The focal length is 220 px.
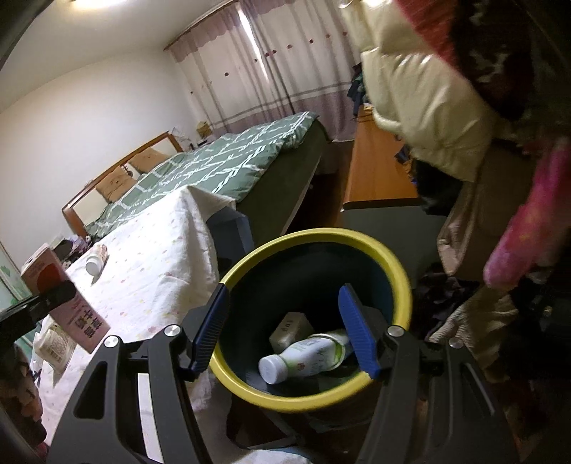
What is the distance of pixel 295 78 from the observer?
230.2cm

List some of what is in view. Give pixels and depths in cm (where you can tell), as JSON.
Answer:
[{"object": "carton", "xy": [66, 307]}, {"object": "printed packet", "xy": [57, 344]}, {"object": "small pale box", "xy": [291, 330], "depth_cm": 32.0}]

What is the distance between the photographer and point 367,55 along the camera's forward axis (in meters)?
0.20

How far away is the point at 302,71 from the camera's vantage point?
86.92 inches

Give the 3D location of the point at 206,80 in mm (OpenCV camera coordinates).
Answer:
(-1175, -2336, 2586)

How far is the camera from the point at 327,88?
225.9 centimetres

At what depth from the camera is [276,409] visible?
137mm

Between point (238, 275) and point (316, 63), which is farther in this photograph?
point (316, 63)

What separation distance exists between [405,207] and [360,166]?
273 mm

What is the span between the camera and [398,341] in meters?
0.07

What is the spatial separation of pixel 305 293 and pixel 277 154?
99.0 centimetres

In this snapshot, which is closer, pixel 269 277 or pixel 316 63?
pixel 269 277

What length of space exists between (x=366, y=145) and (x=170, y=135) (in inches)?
116.42

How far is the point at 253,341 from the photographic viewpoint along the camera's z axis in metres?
0.29

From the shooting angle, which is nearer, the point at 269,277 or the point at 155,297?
the point at 155,297

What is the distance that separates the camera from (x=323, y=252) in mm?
307

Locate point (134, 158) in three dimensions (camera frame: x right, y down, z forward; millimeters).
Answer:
(-1885, -952, 2198)

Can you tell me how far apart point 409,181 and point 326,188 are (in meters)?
1.40
